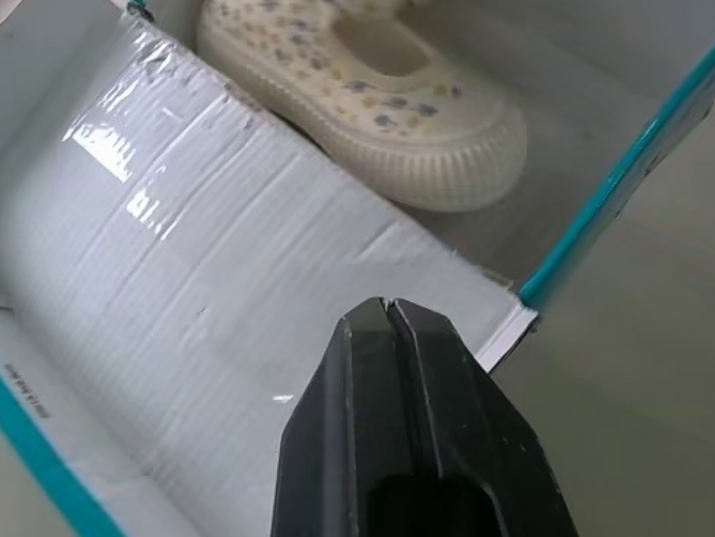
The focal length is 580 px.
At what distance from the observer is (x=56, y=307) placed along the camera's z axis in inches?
7.19

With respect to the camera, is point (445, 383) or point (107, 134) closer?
point (445, 383)

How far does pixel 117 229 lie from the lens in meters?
0.179

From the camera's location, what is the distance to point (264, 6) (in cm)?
21.8

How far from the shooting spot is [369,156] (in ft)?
0.658

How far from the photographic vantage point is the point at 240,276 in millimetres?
160

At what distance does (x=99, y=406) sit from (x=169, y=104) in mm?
99

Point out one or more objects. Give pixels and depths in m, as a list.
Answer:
- shoe (369, 79): 0.211 m

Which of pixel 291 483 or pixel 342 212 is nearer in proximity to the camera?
pixel 291 483

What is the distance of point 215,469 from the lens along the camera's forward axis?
0.492 ft

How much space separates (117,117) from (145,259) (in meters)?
0.055

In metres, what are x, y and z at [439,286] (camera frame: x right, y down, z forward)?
(0.020, 0.005, 0.139)

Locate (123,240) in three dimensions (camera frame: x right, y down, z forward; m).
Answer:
(-0.073, -0.009, 0.177)

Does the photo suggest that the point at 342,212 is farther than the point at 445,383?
Yes

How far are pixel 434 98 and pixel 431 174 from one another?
30 mm

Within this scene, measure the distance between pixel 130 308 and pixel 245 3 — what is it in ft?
0.411

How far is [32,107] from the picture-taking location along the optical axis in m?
0.205

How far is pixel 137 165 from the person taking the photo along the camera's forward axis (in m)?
0.183
